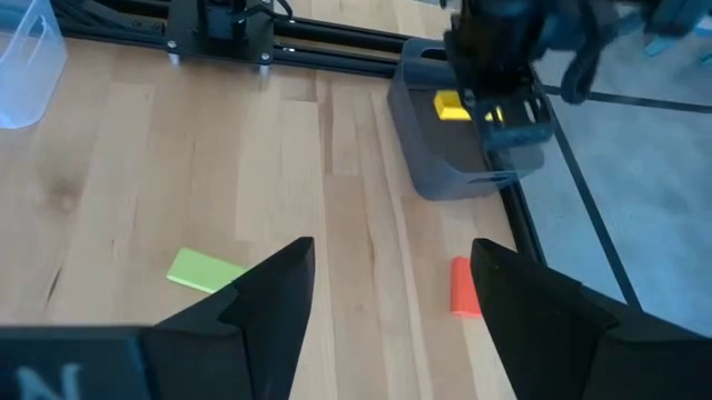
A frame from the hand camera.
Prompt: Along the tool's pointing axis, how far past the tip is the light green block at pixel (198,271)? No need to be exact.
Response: 0.19 m from the fingertips.

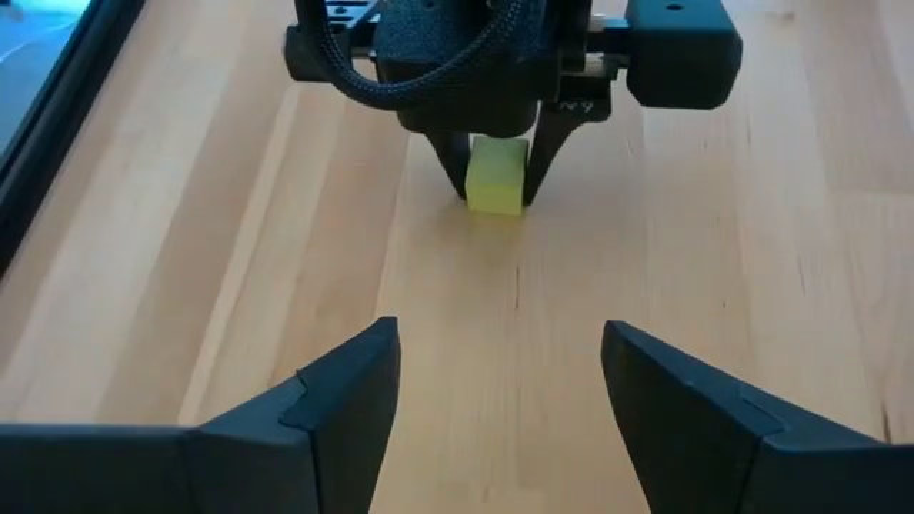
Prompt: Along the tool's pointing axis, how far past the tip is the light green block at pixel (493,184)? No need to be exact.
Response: 0.14 m from the fingertips.

